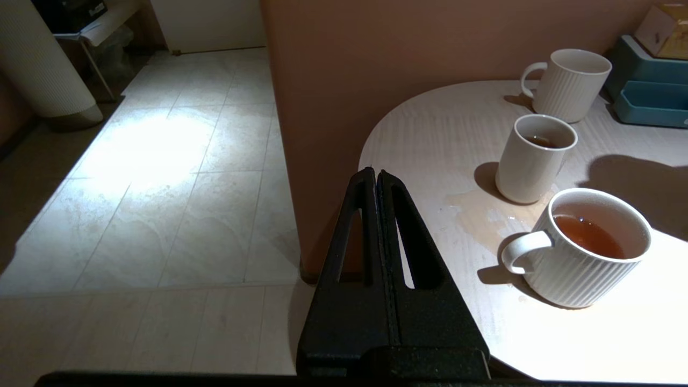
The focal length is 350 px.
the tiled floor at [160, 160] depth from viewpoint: 182cm
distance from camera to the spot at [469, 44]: 68cm
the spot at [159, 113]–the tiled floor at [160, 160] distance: 49cm
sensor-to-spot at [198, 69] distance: 251cm
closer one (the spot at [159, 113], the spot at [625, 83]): the spot at [625, 83]
